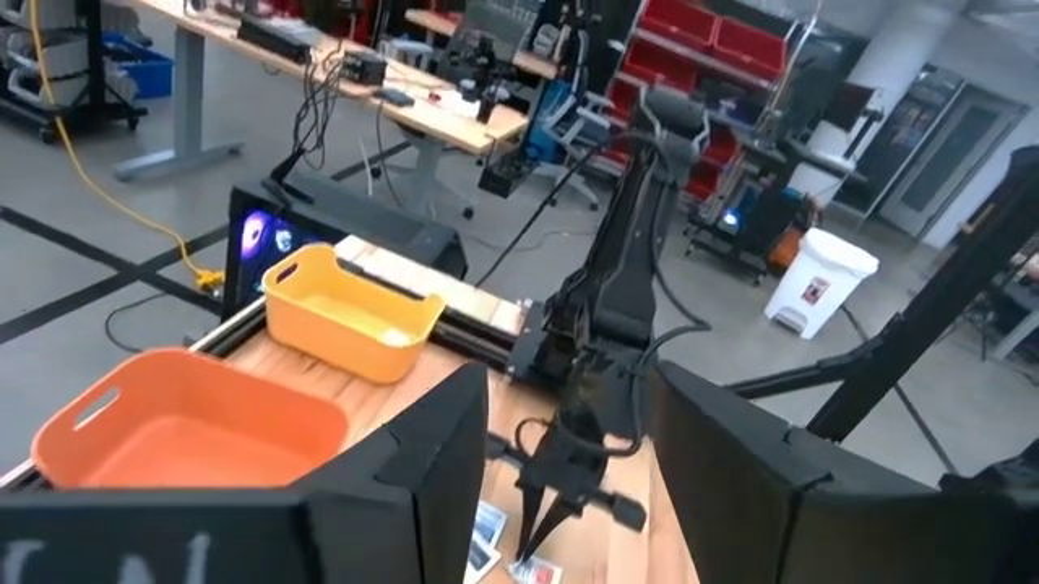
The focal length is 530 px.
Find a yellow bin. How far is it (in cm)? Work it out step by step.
Location: (330, 322)
Edge pixels: (264, 274), (421, 349)
Span in pixels = √((421 - 264)² + (349 - 274)²) = 174 px
True span ≈ 20.9 cm
Distance = focal length × true span / span in pixels = 530 × 20.9 / 174 = 63.7 cm
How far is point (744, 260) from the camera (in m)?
3.945
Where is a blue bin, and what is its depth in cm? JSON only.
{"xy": [150, 70], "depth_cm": 290.5}
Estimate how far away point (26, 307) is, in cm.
159.0
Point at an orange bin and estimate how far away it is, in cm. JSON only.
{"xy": [182, 424], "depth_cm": 50.4}
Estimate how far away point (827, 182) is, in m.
3.786
